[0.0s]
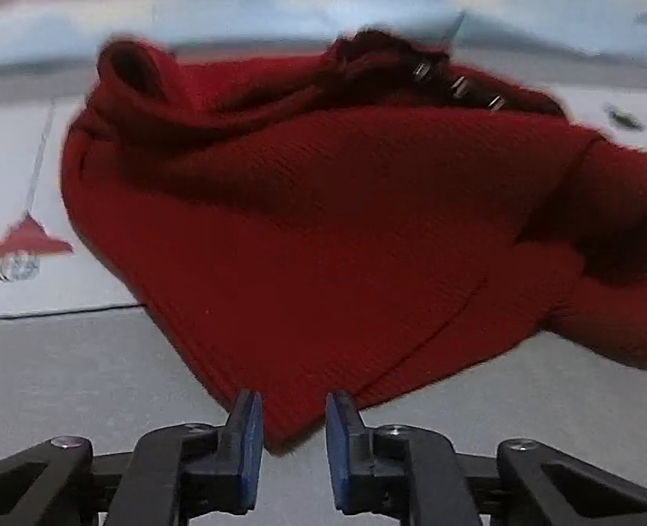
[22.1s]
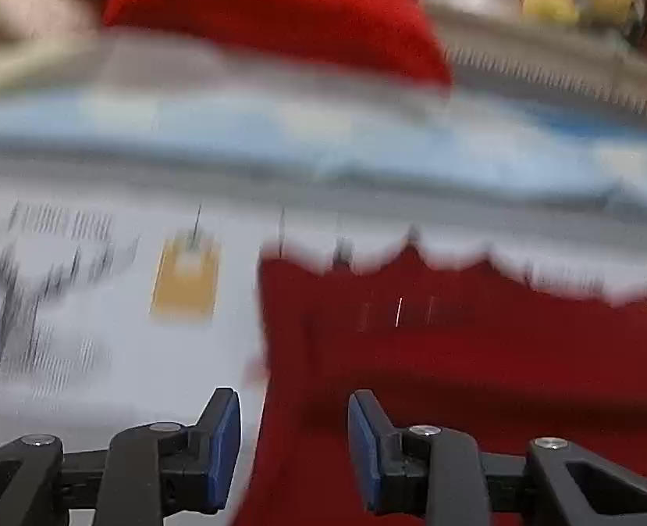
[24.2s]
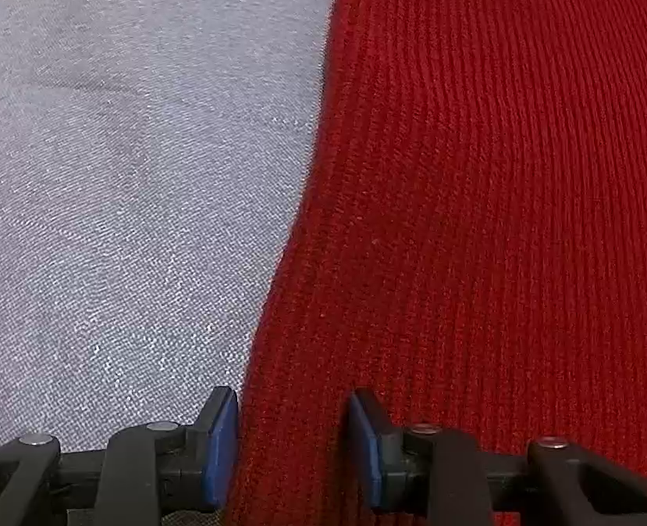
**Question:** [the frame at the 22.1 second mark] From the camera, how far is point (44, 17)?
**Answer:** 75.3 centimeters

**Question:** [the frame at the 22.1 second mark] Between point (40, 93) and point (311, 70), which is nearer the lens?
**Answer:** point (40, 93)

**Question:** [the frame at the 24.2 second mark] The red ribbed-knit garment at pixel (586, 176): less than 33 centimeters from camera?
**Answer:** yep

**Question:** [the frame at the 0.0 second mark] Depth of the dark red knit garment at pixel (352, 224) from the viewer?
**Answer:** 39.0 centimeters

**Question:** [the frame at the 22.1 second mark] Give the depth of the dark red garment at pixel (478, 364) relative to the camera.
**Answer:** 50.2 centimeters

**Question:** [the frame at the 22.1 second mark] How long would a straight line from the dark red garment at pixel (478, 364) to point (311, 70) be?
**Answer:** 55.4 centimeters

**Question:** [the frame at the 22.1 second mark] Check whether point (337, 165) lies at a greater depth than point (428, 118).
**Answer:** nope

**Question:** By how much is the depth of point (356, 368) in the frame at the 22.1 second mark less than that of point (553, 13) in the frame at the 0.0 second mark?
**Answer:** 38.8 centimeters

